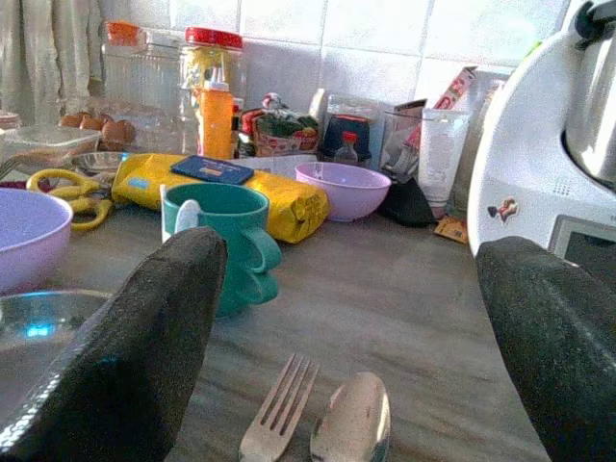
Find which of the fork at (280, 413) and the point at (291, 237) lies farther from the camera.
The point at (291, 237).
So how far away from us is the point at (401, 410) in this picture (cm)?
24.8 cm.
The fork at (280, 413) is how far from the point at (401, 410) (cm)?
7.9 cm.
